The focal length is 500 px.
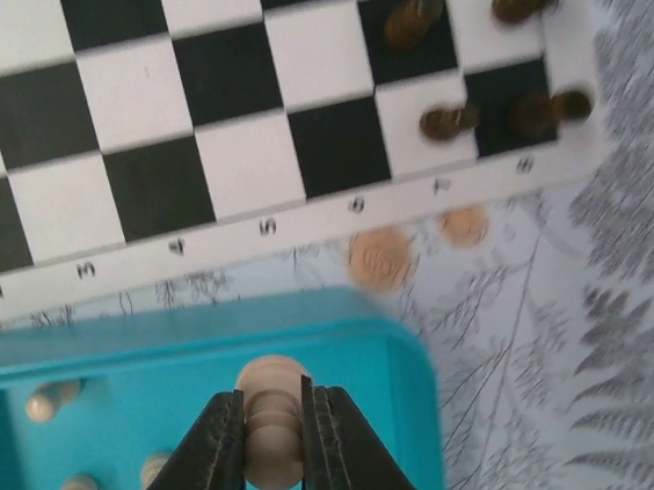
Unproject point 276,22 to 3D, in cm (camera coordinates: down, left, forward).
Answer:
(-8.7, 2.0, 19.2)

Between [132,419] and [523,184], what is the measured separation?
7.51 inches

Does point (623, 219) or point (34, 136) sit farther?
point (623, 219)

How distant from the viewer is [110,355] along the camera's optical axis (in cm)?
14.6

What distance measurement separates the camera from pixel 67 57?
17.8cm

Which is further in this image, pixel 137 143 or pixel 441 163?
pixel 441 163

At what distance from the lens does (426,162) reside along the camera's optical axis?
21.0 cm

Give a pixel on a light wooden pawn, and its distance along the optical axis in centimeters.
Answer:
[274,428], 8.5 centimeters

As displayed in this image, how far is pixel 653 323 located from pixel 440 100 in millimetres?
142

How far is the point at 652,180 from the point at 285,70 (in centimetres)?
16.7

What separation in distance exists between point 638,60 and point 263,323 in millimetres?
194

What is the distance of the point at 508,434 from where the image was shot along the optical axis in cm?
23.4

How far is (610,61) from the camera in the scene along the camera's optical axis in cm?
22.2

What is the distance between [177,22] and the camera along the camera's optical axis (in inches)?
7.27

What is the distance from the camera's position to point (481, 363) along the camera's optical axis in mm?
227

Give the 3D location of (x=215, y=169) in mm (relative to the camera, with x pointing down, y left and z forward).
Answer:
(-30, 45, 194)

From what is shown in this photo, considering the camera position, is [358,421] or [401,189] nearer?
[358,421]

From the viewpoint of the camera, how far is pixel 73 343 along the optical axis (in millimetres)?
162

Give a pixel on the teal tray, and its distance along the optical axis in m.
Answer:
(125, 364), 0.142 m
